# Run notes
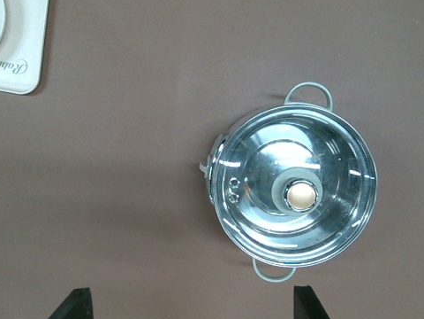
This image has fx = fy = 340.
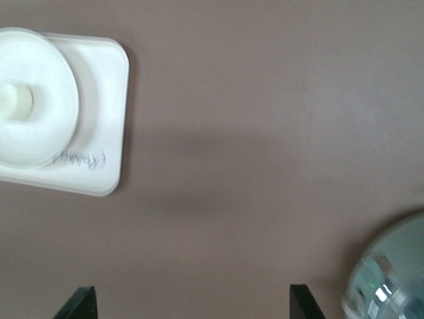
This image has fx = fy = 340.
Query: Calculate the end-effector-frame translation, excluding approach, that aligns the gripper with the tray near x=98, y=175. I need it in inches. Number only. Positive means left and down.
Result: (6.3, -0.3)
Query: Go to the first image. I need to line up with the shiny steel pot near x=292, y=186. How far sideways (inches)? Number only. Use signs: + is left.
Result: -4.5
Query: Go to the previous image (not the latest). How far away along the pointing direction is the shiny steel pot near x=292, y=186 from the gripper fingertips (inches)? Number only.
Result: 11.4
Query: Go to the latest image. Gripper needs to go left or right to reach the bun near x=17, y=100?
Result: left
